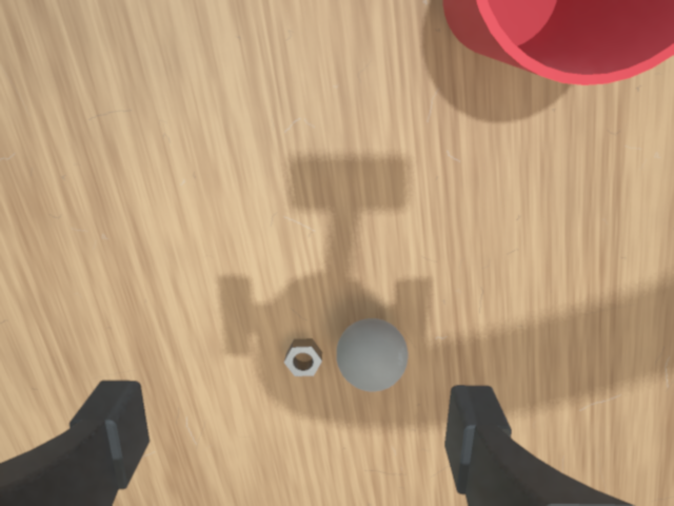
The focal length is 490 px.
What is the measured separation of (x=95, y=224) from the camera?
10.61 inches

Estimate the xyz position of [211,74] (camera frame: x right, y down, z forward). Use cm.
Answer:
(-6.2, -8.8, 24.3)

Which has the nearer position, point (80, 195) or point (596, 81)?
point (596, 81)

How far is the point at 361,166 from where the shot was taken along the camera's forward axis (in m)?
0.26

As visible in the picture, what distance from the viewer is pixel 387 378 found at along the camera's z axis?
0.26m

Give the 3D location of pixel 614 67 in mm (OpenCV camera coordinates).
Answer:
(87, -58, 154)

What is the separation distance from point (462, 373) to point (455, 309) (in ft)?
0.14

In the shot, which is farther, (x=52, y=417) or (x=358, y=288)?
(x=52, y=417)

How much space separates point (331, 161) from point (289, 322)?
0.319 ft

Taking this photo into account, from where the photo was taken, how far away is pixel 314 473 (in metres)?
0.33

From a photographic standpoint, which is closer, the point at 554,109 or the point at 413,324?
the point at 554,109

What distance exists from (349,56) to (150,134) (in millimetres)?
109

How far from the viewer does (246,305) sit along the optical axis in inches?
11.24

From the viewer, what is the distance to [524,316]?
0.942 ft

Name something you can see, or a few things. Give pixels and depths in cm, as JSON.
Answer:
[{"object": "ball", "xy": [372, 354], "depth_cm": 25.4}, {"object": "nut", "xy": [299, 365], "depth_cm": 29.3}]

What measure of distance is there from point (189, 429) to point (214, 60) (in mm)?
223

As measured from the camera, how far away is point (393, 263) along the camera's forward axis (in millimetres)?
276

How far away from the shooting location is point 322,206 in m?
0.27
